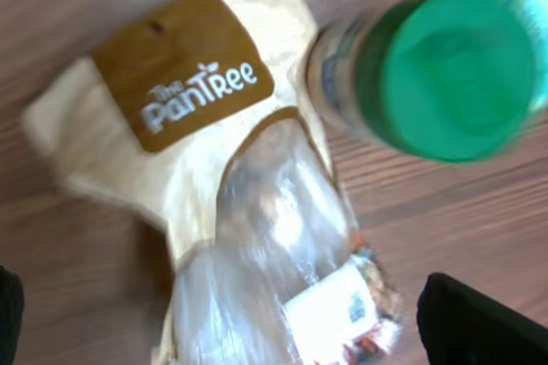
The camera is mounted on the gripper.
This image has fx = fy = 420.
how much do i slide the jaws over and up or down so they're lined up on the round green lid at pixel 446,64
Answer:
8.4 centimetres right, 3.1 centimetres up
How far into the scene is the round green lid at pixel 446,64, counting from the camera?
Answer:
15.1 centimetres
